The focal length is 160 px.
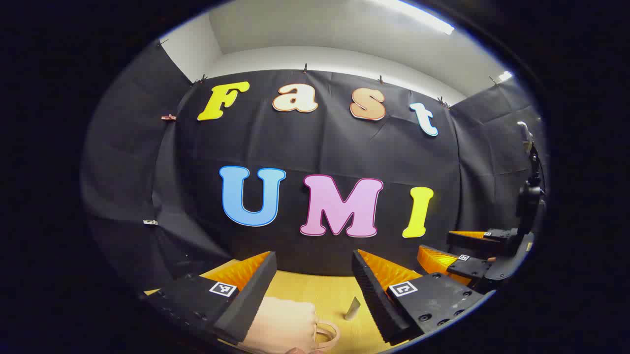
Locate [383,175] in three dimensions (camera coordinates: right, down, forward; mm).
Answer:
(318, -22, 686)

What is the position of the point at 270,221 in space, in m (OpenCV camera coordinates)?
(-0.200, 0.216, 0.667)

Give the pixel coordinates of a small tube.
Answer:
(352, 309)

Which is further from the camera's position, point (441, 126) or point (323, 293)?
point (441, 126)

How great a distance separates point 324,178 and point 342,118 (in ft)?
1.139

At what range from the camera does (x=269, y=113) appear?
0.691 metres

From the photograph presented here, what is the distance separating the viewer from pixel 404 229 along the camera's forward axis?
67.2cm

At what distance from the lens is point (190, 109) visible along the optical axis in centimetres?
68.7

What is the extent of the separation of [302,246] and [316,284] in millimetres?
248

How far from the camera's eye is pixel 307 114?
2.284 feet

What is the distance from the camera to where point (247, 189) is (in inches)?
26.35

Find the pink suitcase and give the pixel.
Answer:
(283, 324)

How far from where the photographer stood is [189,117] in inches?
26.88

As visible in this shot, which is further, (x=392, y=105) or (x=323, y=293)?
(x=392, y=105)

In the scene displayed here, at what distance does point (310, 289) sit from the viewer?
1.872ft

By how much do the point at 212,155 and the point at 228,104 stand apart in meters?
0.340

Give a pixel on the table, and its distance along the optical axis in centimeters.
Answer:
(320, 290), 56.8 centimeters

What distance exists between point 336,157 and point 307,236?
427 mm

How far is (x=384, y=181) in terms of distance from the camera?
68.4 cm
